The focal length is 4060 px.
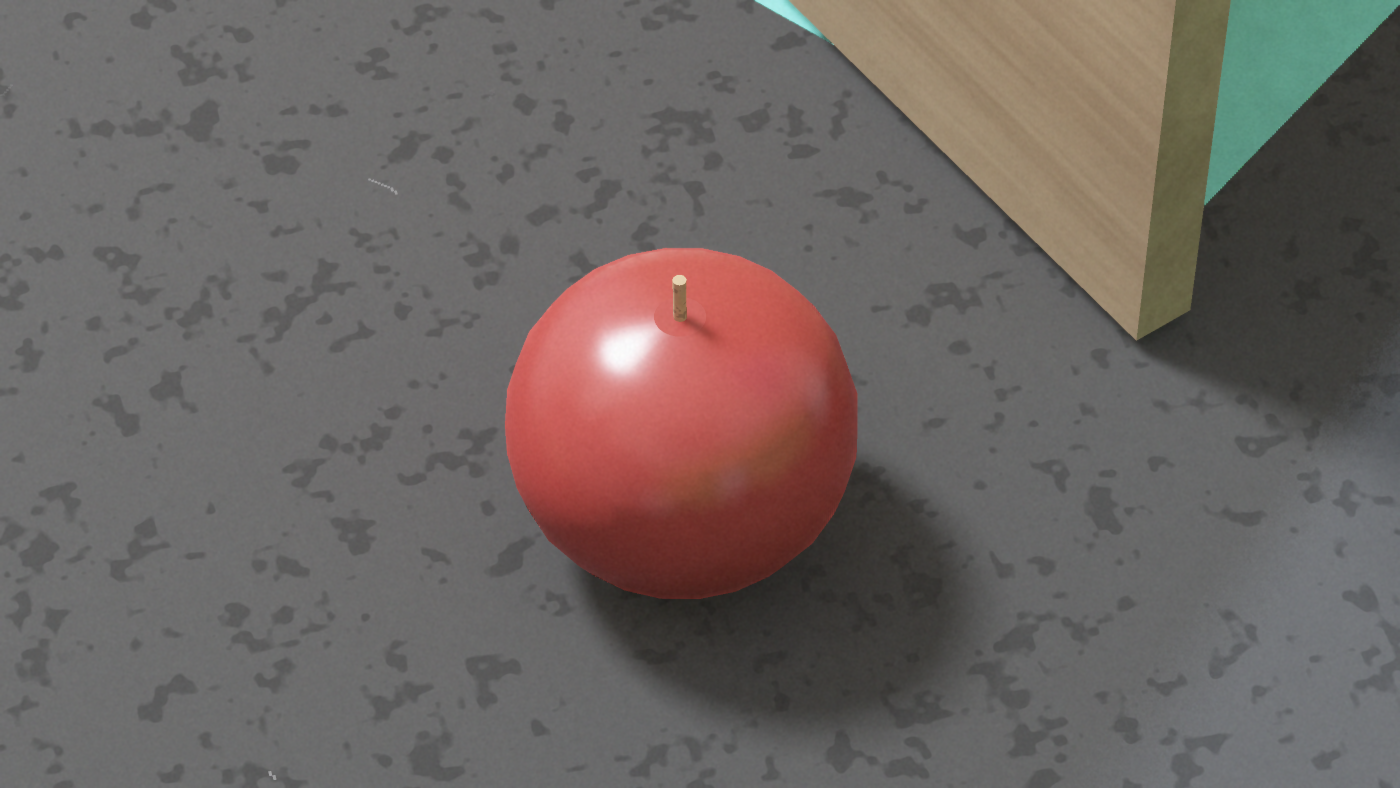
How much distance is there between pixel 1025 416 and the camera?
806mm

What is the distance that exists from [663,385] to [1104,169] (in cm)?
11.2

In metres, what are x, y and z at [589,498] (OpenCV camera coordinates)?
(-0.020, 0.019, 0.741)

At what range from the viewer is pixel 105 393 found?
812 millimetres

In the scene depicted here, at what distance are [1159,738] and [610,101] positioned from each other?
0.195 metres

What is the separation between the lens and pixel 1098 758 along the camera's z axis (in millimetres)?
754

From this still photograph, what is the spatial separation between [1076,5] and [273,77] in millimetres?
189

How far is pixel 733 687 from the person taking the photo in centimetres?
76.5

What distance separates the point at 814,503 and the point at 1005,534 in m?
0.055

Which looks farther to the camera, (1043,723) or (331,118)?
(331,118)

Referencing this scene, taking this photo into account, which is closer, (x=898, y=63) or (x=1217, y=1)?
(x=1217, y=1)

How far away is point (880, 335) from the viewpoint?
82.0cm

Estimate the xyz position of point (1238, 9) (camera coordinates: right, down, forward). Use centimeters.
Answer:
(11.7, -8.3, 87.8)

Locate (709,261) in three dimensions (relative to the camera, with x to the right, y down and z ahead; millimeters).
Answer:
(2, -25, 757)

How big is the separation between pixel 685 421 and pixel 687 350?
14mm

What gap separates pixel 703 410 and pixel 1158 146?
0.349 feet

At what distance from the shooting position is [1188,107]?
76.8 centimetres

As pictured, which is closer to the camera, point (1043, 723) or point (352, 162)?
point (1043, 723)

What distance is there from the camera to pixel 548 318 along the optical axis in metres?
0.757

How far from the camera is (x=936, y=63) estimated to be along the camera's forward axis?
32.77 inches

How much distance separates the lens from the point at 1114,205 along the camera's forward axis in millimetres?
796
